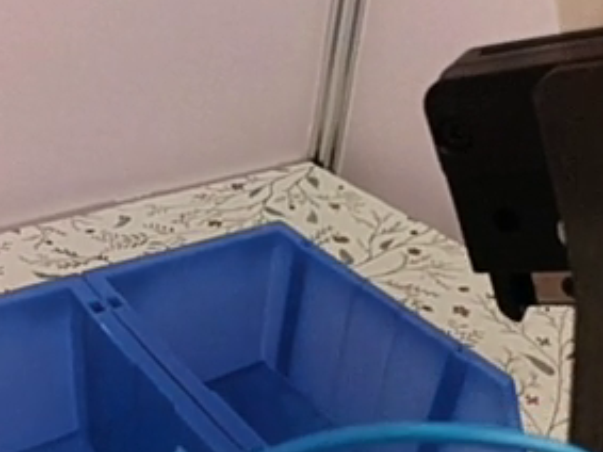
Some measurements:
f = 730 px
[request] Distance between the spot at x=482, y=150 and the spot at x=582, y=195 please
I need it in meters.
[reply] 0.045 meters.
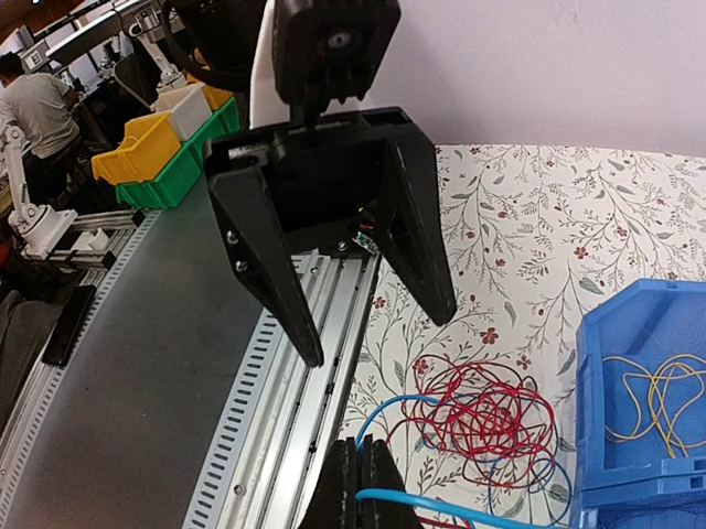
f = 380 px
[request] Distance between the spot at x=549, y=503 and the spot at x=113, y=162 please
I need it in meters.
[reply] 0.796 meters.
